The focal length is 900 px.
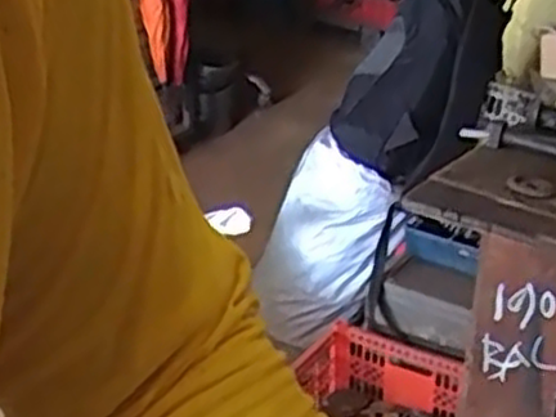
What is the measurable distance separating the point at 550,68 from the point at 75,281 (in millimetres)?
1276

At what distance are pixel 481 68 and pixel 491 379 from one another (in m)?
0.692

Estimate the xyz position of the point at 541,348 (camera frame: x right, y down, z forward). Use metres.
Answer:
(0.304, 0.162, 1.026)

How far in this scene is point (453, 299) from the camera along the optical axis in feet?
5.118

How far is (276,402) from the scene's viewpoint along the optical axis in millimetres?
333

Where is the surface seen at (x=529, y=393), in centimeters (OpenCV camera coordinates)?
(30.0, 22.1, 106.0)

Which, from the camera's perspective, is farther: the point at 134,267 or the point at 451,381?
the point at 451,381

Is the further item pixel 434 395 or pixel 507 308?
pixel 434 395

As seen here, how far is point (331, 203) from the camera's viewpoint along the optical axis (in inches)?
65.35

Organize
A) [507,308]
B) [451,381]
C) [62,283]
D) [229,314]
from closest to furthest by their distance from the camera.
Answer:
[62,283] → [229,314] → [507,308] → [451,381]

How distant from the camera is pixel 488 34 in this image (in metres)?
1.559

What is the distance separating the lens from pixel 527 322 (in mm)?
1019

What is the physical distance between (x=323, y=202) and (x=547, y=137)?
1.800ft

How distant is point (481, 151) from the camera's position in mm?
1204

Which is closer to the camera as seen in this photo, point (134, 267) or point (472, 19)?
point (134, 267)

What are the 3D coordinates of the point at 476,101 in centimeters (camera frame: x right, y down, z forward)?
(34.7, -18.8, 155.3)

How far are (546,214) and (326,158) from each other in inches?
28.06

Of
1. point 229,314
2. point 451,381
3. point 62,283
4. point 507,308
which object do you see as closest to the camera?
point 62,283

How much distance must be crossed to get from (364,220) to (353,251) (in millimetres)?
63

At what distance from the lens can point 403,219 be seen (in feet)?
5.334

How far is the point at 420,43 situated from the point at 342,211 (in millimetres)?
335

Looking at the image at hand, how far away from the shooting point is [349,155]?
1.614 m

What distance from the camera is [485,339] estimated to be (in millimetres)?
1061
